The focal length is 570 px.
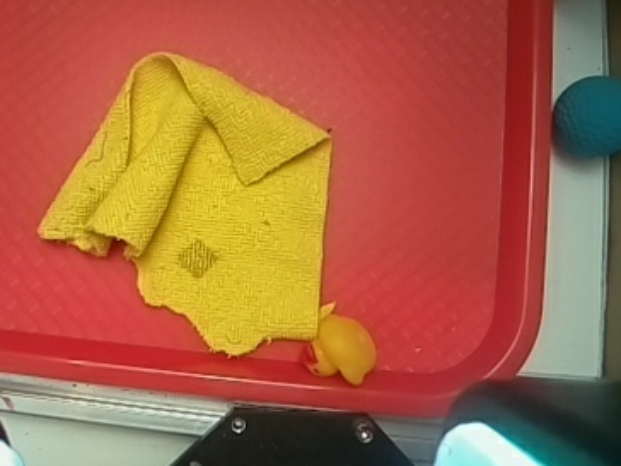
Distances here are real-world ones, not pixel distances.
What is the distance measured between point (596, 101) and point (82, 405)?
0.291 m

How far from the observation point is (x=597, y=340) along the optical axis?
30.7 centimetres

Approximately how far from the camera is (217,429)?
0.262 metres

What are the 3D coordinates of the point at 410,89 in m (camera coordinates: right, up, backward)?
(0.052, 0.074, -0.302)

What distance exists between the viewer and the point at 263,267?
28.1 cm

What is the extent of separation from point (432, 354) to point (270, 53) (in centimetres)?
17.3

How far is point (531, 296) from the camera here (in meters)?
0.284

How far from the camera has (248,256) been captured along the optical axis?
0.918 feet

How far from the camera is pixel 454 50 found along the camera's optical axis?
307mm

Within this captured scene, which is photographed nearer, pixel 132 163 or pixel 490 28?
pixel 132 163

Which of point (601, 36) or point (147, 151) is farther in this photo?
point (601, 36)

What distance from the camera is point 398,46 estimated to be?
30.3 cm

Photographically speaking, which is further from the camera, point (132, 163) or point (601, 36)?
point (601, 36)

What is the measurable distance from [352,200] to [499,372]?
107 mm

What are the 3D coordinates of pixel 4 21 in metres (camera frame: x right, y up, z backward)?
(-0.160, 0.113, -0.274)

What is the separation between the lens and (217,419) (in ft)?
0.907

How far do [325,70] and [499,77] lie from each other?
0.299 ft

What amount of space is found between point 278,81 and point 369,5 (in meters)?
0.063

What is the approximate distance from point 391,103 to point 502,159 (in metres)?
0.064

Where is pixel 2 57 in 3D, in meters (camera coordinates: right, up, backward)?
(-0.160, 0.093, -0.272)

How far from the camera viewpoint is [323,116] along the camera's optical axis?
29.5cm
